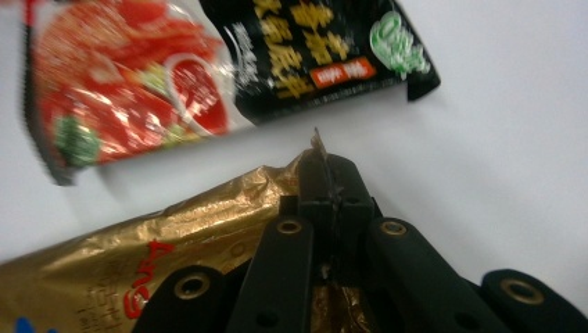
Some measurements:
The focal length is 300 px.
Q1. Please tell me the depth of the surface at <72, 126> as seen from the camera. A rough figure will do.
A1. 14 cm

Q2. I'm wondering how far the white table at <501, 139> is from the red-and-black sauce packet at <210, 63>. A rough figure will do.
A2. 16 cm

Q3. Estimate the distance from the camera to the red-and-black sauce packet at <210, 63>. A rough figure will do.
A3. 15 cm

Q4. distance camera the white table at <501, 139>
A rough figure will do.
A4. 16 cm

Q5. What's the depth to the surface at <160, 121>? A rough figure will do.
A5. 14 cm

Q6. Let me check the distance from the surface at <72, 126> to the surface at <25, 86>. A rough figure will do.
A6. 4 cm

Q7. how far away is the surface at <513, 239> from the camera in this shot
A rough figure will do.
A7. 14 cm

